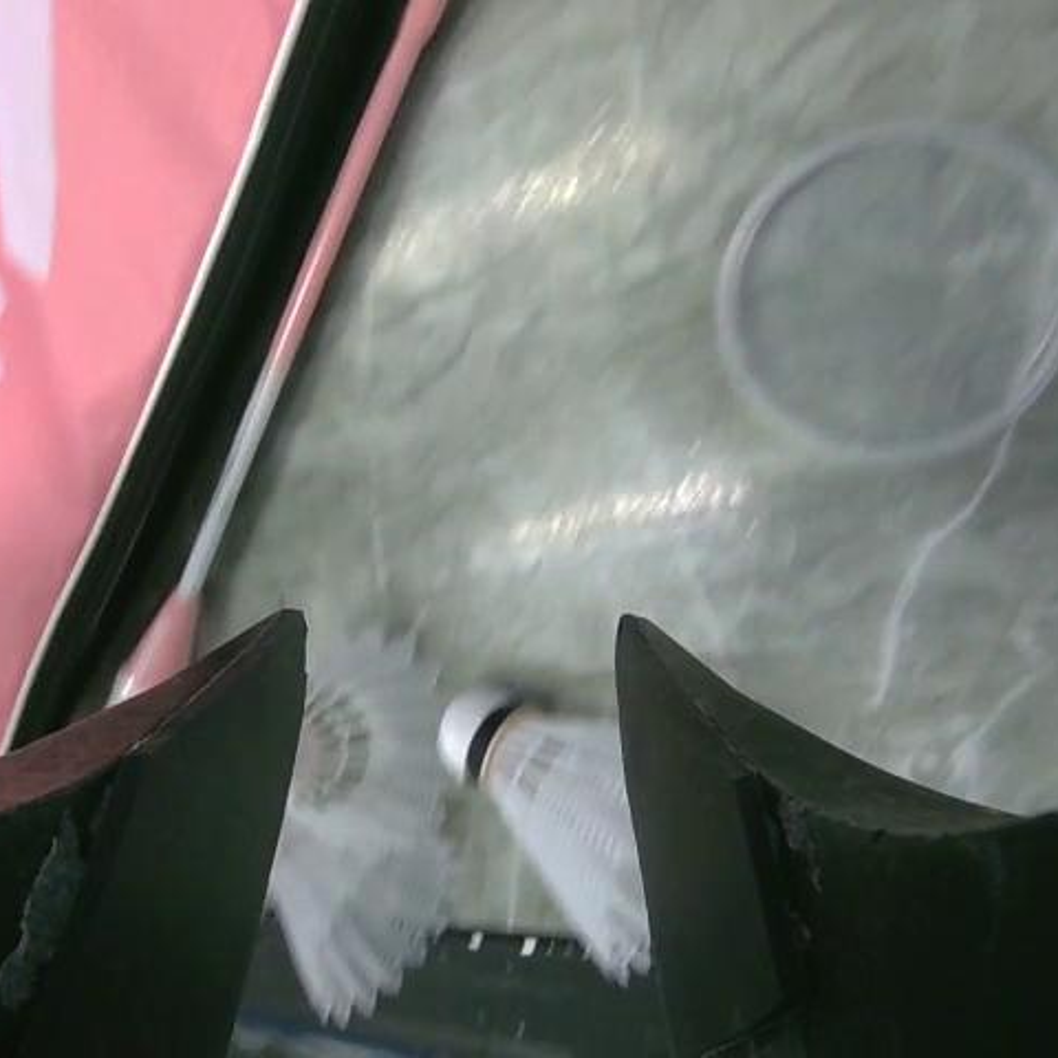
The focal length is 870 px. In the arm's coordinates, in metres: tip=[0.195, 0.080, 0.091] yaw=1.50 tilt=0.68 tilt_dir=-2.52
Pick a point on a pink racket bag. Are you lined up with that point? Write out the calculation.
Pink racket bag: pixel (98, 192)
Where the gripper would land if lowered vertically: (622, 492)
Offset right in the picture ≈ -0.127 m
Offset up in the picture ≈ 0.072 m
Picture right, in the arm's axes = (cos(yaw), sin(yaw)) = (cos(1.50), sin(1.50)) = (0.071, 0.997)
Picture up, in the arm's axes = (-sin(yaw), cos(yaw)) = (-0.997, 0.071)
Move = offset right * picture right + offset up * picture up = -0.127 * (0.071, 0.997) + 0.072 * (-0.997, 0.071) = (-0.081, -0.122) m
New position = tip + move = (0.195, 0.080) + (-0.081, -0.122) = (0.114, -0.042) m
Distance to move = sqrt((-0.081)^2 + (-0.122)^2) = 0.146 m
Lined up (within 0.02 m)? 0.146 >= 0.02, so no
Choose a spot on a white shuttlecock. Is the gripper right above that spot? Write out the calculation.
White shuttlecock: pixel (362, 865)
Where the gripper would land if lowered vertically: (622, 492)
Offset right in the picture ≈ -0.061 m
Offset up in the picture ≈ -0.114 m
Picture right, in the arm's axes = (cos(yaw), sin(yaw)) = (cos(1.50), sin(1.50)) = (0.071, 0.997)
Picture up, in the arm's axes = (-sin(yaw), cos(yaw)) = (-0.997, 0.071)
Move = offset right * picture right + offset up * picture up = -0.061 * (0.071, 0.997) + (-0.114) * (-0.997, 0.071) = (0.109, -0.069) m
New position = tip + move = (0.195, 0.080) + (0.109, -0.069) = (0.304, 0.011) m
Distance to move = sqrt(0.109^2 + (-0.069)^2) = 0.129 m
Lined up (within 0.02 m)? 0.129 >= 0.02, so no
